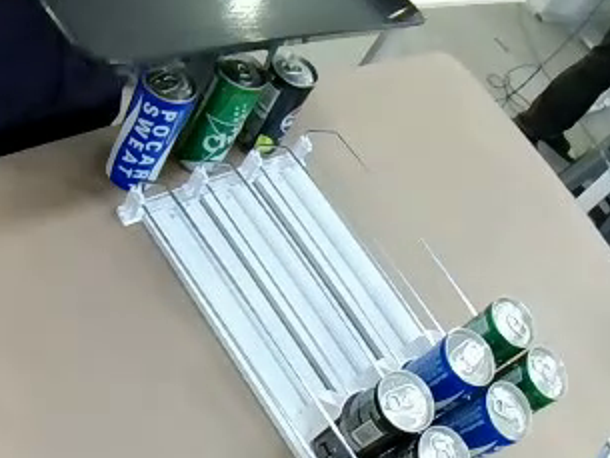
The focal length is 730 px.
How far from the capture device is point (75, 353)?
57.2 cm

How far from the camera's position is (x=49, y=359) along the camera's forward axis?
55.8 cm

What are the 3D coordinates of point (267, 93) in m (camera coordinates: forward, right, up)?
(0.747, -0.037, 0.142)

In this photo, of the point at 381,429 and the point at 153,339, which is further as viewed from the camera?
the point at 153,339

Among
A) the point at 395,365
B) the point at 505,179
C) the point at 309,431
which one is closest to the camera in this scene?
the point at 309,431

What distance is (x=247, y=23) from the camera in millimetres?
633

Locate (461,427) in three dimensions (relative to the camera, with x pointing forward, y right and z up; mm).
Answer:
(582, 134, -160)

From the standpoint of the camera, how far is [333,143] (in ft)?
2.881

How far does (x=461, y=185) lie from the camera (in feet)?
3.165

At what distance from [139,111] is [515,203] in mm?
587

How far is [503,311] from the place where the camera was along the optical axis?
63.7 cm

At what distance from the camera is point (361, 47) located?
272.3 cm

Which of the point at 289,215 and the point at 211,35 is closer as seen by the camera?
the point at 211,35

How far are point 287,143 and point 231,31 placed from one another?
0.798 ft

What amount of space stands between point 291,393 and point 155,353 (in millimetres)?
129

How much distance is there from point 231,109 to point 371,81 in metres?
0.366

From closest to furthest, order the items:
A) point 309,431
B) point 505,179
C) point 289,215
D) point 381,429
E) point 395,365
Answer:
1. point 381,429
2. point 309,431
3. point 395,365
4. point 289,215
5. point 505,179

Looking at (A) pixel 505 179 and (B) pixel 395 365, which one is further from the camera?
(A) pixel 505 179

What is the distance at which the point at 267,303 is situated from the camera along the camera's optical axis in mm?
687

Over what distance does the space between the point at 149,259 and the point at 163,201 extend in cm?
6.5

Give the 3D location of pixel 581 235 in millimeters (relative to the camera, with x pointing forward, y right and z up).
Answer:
(1055, 421, 0)

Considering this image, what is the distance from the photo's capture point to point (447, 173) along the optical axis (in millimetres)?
962

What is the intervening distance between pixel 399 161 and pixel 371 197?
0.095m
